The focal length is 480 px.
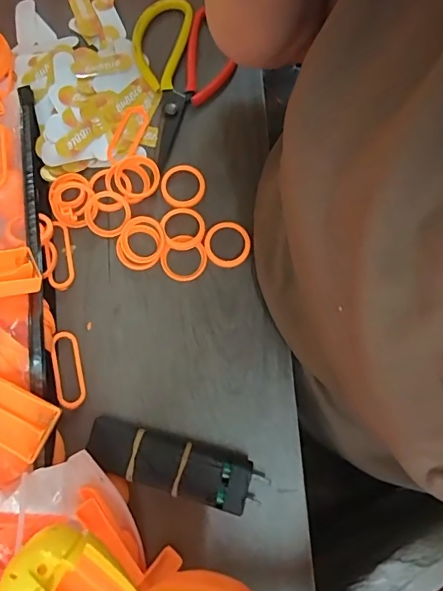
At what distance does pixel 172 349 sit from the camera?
1.155ft

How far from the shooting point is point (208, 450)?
0.344m

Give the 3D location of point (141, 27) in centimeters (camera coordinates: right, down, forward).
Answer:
(-6.9, -23.2, 39.3)

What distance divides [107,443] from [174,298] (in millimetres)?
111

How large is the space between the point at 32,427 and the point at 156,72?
0.981 feet

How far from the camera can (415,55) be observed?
0.189 meters

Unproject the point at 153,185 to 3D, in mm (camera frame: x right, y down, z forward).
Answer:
(-54, -86, 367)

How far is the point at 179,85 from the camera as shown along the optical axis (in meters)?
0.387

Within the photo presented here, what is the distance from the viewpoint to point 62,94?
1.209 feet

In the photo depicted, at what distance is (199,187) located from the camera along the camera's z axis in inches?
14.64

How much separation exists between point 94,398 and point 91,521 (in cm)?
7.7

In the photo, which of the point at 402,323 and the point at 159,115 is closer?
the point at 402,323

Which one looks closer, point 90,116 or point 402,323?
point 402,323

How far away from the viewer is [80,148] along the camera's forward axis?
367 mm

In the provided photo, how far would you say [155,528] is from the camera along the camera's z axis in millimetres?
332

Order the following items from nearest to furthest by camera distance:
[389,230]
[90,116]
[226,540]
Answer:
[389,230]
[226,540]
[90,116]

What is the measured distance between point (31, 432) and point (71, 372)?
62mm

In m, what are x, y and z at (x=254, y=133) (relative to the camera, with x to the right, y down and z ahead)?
(0.027, -0.135, 0.393)

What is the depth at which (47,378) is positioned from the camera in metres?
0.305

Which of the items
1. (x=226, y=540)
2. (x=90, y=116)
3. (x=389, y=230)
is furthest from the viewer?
(x=90, y=116)

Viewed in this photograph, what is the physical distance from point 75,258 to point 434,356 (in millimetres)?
258

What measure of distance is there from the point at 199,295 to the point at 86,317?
0.086 metres

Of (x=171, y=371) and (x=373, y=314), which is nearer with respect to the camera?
(x=373, y=314)
